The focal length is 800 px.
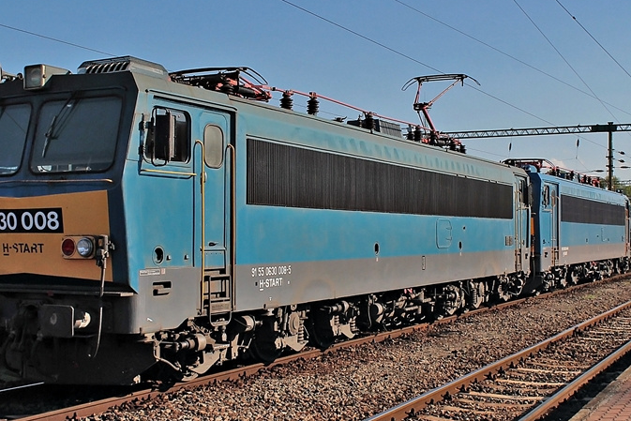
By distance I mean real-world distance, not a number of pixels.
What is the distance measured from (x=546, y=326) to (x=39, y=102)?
11195 mm

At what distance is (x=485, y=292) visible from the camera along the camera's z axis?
18805 mm

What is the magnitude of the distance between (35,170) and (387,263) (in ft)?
21.1

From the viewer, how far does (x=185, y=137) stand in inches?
342

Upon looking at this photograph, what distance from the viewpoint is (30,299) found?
8446mm

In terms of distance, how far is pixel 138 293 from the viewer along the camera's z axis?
26.4 ft

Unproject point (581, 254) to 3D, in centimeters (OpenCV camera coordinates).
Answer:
(889, 147, 2654)

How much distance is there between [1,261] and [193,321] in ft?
7.03

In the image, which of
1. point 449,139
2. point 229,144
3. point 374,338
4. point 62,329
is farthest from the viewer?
point 449,139

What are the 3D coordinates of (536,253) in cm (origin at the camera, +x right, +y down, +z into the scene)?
(604, 118, 2173)

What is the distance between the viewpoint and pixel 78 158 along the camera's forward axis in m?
8.31

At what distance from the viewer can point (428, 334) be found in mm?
14772

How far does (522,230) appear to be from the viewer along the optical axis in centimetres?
2056

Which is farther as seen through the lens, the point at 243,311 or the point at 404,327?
the point at 404,327

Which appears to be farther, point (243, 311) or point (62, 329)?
point (243, 311)

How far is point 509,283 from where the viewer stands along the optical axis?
20405 mm

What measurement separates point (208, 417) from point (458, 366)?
461cm

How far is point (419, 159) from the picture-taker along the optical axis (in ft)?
47.8

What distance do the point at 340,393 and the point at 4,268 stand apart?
160 inches

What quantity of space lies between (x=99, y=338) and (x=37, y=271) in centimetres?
101

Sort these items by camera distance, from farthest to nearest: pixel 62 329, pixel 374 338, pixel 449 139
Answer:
pixel 449 139 → pixel 374 338 → pixel 62 329

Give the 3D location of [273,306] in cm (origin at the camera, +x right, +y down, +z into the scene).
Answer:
(-53, 121, 1017)
